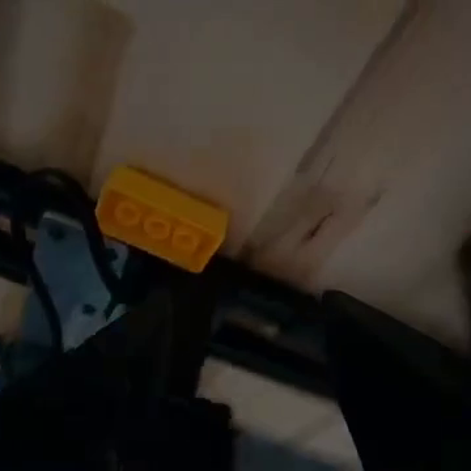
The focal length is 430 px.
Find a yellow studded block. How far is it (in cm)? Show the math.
Position in the image: (156, 217)
Endpoints: (101, 192), (218, 248)
Apparent size = √((218 - 101)² + (248 - 192)²) = 130 px
Real size ≈ 6.5 cm
Depth = focal length × real size / apparent size = 430 × 6.5 / 130 = 21.5 cm
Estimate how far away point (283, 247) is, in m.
0.242
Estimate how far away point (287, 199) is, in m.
0.221
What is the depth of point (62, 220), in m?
0.222
